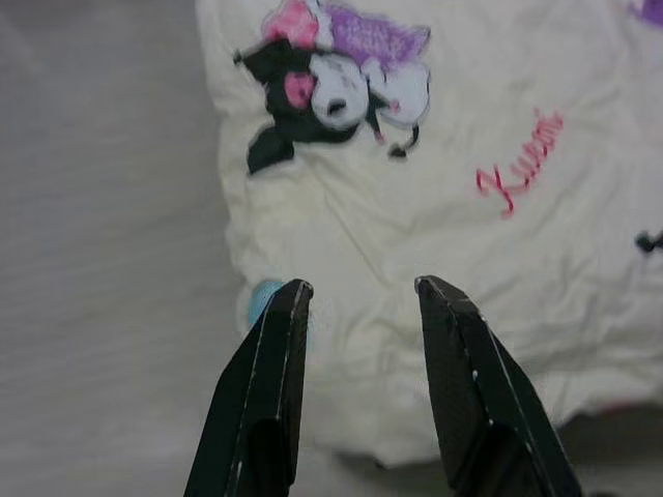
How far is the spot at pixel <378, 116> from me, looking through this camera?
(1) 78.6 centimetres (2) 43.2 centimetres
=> 2
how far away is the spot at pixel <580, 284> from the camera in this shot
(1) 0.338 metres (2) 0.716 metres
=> 1
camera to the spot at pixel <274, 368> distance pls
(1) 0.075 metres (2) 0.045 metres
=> 1
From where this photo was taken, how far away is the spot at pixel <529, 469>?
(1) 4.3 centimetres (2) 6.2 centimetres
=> 2
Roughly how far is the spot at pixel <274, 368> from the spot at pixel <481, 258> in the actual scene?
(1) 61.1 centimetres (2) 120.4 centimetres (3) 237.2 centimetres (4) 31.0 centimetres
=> 4
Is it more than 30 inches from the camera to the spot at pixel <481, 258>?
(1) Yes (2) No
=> 2
